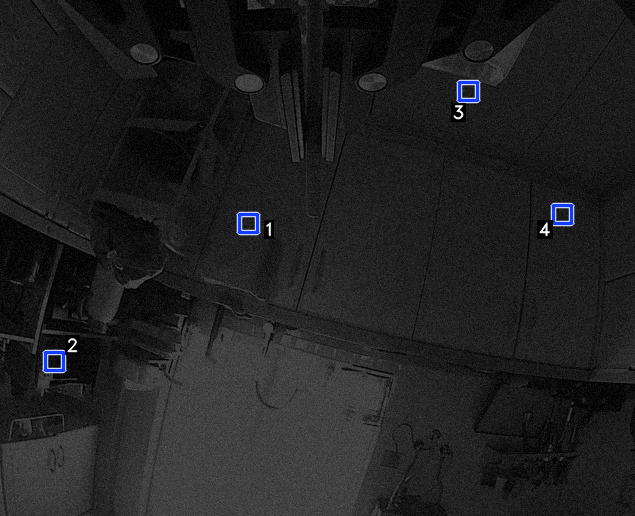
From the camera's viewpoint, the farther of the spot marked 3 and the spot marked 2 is the spot marked 2.
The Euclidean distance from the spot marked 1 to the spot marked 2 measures 1121 mm.
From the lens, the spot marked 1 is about 1154 mm away.
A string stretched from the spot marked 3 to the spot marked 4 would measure 624 mm.
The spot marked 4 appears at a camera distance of 1086 mm.
